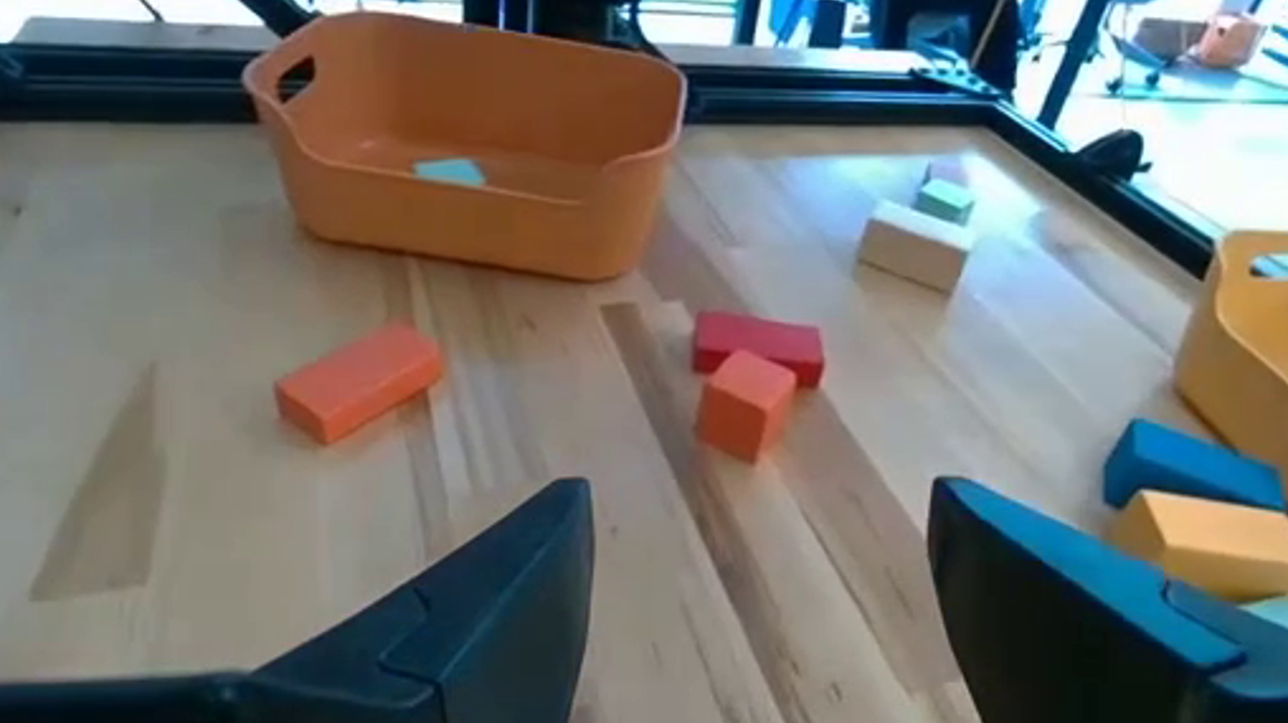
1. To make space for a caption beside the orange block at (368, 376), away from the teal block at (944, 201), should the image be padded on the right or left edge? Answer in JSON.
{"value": "left"}
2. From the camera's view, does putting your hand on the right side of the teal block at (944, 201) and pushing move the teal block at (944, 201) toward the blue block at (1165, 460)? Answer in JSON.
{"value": "no"}
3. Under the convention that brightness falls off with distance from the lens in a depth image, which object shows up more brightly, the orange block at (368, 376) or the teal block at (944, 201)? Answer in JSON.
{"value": "the orange block"}
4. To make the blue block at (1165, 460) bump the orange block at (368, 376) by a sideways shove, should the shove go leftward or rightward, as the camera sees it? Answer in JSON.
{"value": "leftward"}
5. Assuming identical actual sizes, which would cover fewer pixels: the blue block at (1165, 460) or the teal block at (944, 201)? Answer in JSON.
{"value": "the teal block"}
